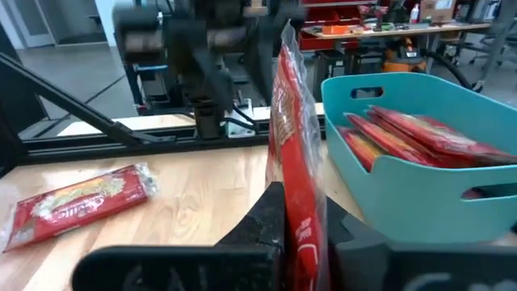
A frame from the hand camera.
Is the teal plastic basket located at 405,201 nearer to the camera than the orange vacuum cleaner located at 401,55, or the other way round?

the teal plastic basket

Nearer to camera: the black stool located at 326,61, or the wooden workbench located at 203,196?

the wooden workbench

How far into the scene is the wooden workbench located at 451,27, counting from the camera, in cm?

266.0 centimetres

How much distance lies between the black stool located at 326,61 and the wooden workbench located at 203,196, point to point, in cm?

255.8 centimetres

